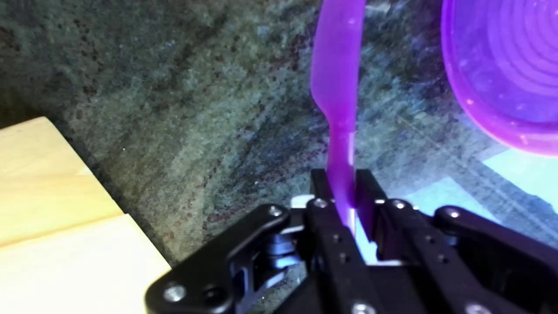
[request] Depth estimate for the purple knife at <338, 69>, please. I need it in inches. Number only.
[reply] 6.0
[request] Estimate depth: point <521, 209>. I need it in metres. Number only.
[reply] 0.244
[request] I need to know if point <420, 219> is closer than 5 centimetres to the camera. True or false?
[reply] False.
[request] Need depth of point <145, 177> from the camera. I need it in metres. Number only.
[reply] 0.241
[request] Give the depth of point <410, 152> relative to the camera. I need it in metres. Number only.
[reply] 0.229
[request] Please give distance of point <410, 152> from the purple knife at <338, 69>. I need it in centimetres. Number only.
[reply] 10.7
